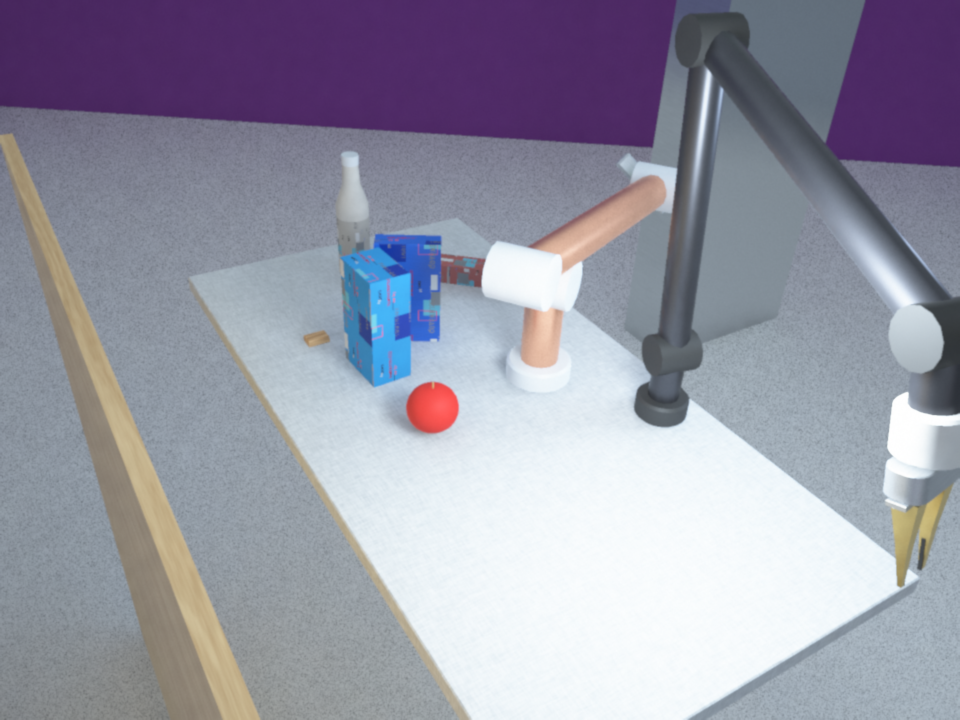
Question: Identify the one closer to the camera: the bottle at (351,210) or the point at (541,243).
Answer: point at (541,243)

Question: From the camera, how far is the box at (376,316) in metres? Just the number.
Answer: 1.25

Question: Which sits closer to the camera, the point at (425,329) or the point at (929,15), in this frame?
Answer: point at (425,329)

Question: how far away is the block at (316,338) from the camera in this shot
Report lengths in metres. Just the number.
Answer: 1.41

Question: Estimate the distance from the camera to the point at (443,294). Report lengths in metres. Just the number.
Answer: 1.57

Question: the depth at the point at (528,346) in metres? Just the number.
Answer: 1.31

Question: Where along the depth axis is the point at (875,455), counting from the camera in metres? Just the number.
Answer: 2.64

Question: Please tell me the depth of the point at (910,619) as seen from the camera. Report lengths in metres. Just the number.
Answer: 2.12

